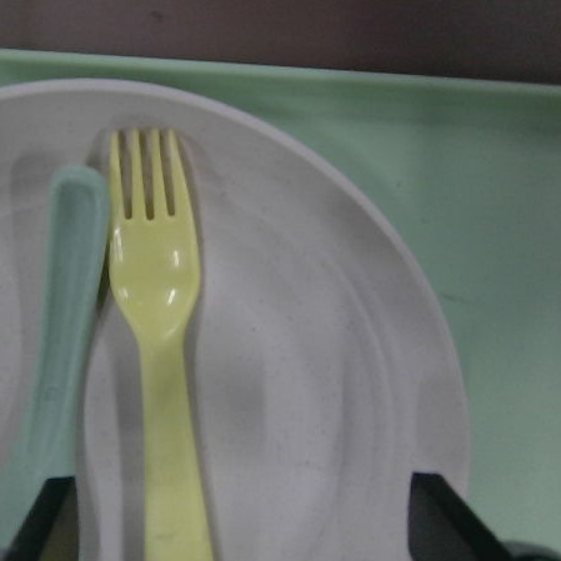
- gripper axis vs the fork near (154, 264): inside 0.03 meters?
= No
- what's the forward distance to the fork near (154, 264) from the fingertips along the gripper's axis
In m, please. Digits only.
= 0.010
